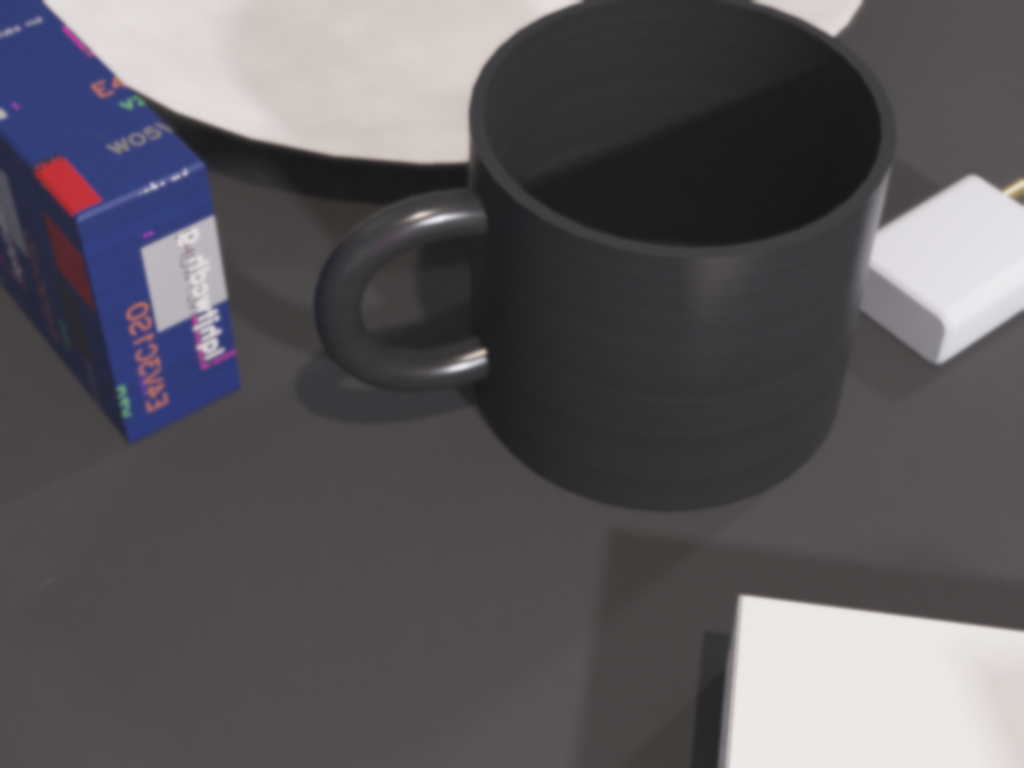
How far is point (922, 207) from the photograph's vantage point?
42.6 centimetres

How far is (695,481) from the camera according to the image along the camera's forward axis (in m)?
0.374

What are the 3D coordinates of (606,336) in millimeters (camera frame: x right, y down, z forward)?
(19, -10, 345)

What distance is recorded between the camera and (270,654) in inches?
13.99

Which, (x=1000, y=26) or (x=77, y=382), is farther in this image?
(x=1000, y=26)

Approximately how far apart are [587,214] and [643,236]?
0.059 ft

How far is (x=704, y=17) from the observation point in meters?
0.386

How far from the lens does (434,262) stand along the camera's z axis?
43.6cm

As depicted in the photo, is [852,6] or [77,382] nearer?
[77,382]

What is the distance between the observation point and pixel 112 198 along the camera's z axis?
347 millimetres

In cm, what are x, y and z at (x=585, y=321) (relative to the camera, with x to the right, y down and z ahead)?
(1.5, -1.3, 34.5)

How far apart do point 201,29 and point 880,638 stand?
0.886 feet

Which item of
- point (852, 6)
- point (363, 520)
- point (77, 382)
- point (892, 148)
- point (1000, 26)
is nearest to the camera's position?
point (892, 148)

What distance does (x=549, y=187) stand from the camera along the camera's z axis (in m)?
0.412

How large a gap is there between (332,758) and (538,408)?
8.6cm

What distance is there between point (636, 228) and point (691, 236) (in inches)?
0.55

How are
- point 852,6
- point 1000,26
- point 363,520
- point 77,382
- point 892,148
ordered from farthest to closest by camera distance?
point 1000,26
point 852,6
point 77,382
point 363,520
point 892,148

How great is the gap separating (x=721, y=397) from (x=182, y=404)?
12.6 cm

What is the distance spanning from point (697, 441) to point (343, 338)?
78 millimetres

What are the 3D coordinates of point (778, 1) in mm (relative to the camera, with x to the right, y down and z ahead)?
(76, -109, 489)

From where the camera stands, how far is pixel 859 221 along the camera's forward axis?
1.112 feet

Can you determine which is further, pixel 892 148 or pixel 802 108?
pixel 802 108

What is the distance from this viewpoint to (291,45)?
19.32 inches
